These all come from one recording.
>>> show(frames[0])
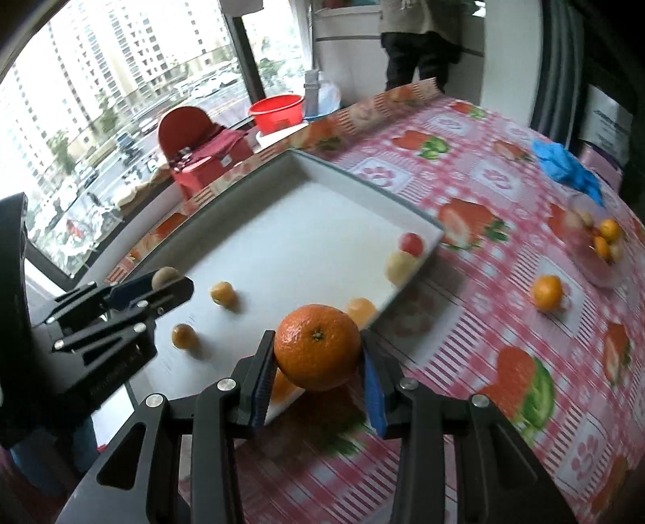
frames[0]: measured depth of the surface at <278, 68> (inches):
53.4
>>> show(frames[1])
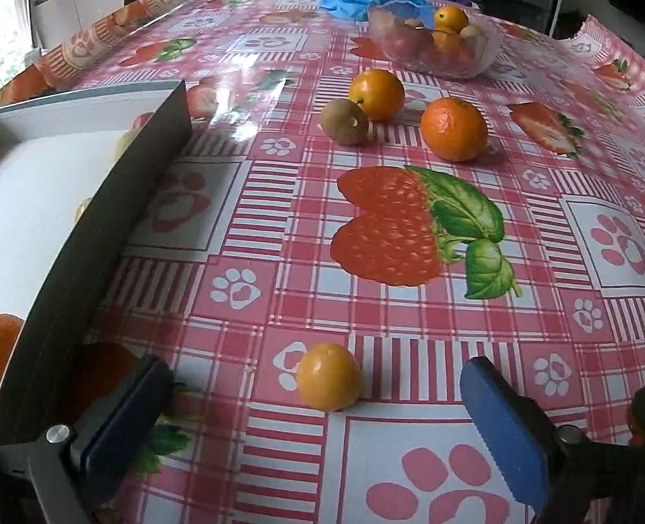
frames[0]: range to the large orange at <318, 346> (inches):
3.9
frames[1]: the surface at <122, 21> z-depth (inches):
13.9
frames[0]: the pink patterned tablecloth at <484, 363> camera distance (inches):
5.9
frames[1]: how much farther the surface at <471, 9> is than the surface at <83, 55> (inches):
26.3
